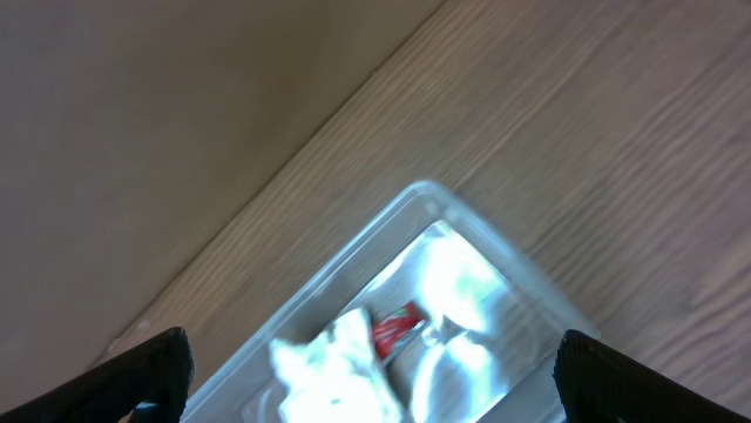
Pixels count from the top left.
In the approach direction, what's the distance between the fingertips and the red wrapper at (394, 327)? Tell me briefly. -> Roughly 20.3 cm ahead of the tips.
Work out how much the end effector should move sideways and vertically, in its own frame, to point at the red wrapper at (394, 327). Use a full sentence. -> Move the gripper 2.0 cm to the right and 17.3 cm down.
